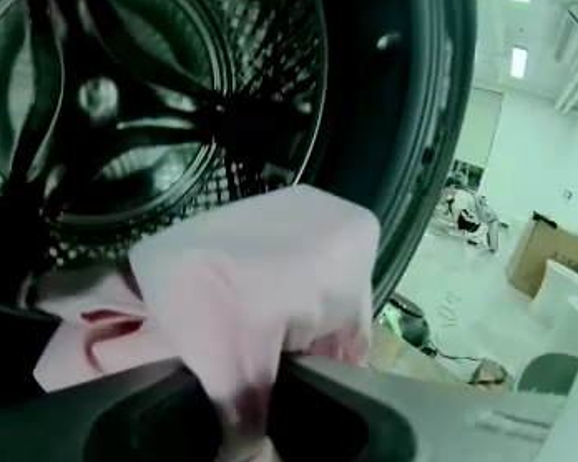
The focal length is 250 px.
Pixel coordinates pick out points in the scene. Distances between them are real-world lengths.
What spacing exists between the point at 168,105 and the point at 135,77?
83 millimetres

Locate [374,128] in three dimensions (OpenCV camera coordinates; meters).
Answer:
(0.064, -0.073, 0.175)

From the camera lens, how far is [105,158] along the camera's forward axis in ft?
1.23

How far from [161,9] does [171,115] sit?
0.20 metres

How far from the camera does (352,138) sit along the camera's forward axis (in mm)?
192

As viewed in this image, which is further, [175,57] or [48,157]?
[175,57]

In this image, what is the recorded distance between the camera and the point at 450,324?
123.8 cm

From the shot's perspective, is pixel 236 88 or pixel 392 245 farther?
pixel 236 88

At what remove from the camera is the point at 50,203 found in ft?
1.05

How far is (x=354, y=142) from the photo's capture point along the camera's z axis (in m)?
0.19

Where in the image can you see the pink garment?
(261, 270)

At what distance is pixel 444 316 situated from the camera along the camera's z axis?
4.275 feet

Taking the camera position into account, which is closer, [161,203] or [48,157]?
[48,157]

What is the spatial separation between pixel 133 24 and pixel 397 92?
441mm

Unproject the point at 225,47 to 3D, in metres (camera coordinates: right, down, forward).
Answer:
(-0.113, -0.365, 0.417)

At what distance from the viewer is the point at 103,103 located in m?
0.35

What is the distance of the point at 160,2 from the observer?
312 mm

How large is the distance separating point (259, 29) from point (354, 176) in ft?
1.06
